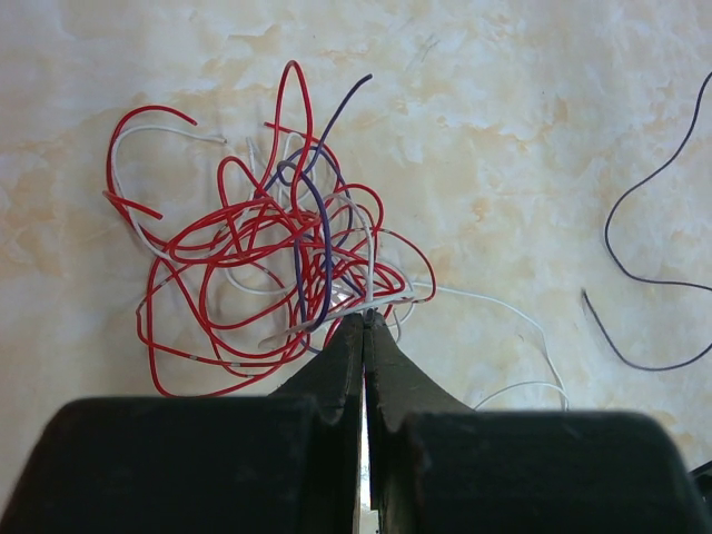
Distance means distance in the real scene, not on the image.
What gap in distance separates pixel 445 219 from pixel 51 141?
0.197 meters

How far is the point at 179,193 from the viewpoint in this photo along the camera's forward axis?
198mm

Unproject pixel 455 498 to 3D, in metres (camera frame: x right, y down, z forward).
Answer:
(0.006, 0.016, 0.029)

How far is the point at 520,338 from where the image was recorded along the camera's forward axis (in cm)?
27.0

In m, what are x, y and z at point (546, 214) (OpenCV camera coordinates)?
(0.125, -0.036, 0.293)

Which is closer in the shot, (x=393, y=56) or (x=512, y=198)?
(x=393, y=56)

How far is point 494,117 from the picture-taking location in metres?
0.284

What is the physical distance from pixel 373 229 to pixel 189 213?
3.67 inches

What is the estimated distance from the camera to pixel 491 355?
0.259 metres

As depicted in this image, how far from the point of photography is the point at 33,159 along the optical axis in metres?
0.176

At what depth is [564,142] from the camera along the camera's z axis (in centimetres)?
30.9

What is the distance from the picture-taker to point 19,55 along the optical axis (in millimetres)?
179

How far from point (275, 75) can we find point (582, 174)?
225 millimetres

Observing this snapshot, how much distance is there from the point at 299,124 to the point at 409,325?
4.82 inches

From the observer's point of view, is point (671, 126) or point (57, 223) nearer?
point (57, 223)

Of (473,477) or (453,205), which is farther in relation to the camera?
(453,205)

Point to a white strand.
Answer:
[334, 315]

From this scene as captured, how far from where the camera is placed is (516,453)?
0.031 metres
